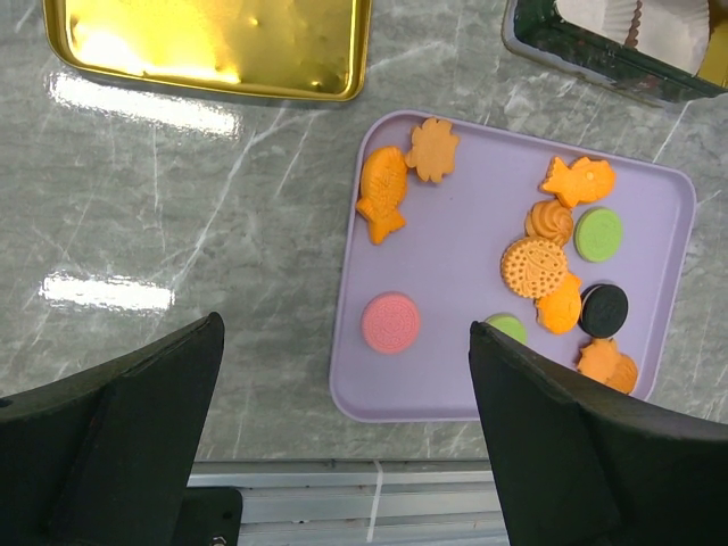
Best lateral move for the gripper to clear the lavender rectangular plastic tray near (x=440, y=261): left.
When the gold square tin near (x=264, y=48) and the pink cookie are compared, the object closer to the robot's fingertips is the pink cookie.
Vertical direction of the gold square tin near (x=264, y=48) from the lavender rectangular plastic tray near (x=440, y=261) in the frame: up
